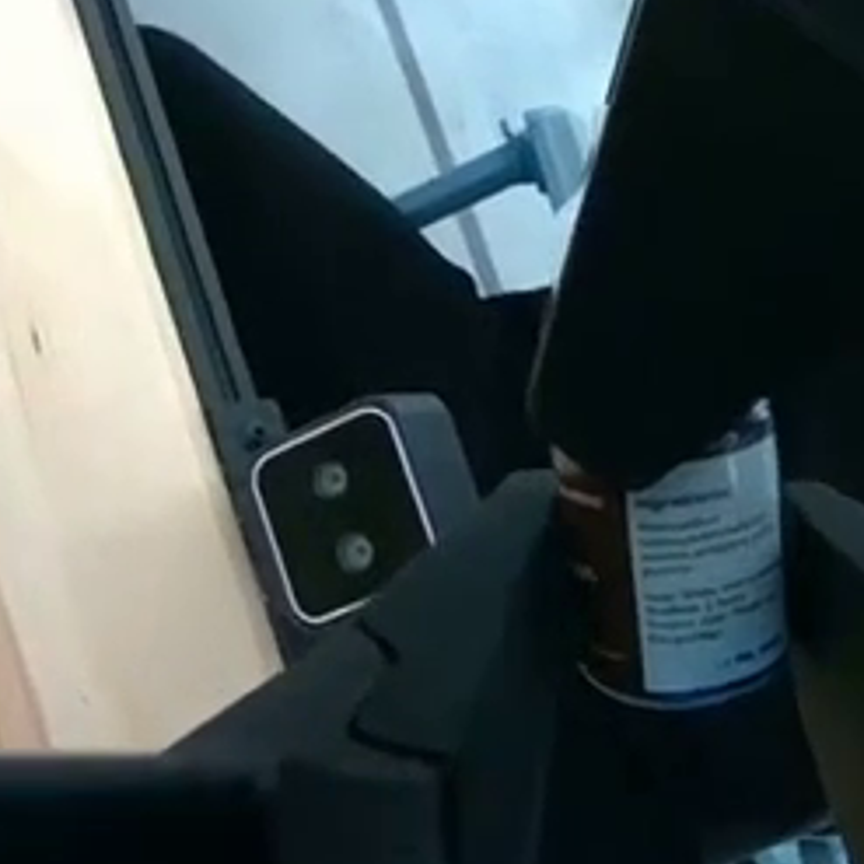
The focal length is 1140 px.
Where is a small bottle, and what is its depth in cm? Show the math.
Position in the image: (680, 540)
Edges: (579, 579), (783, 547)
Size in pixels = √((783 - 579)² + (579 - 547)²) = 206 px
Real size ≈ 1.7 cm
Depth = focal length · real size / size in pixels = 1140 · 1.7 / 206 = 9.4 cm
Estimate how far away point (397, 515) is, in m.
0.257
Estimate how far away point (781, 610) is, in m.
0.096
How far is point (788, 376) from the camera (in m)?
0.079
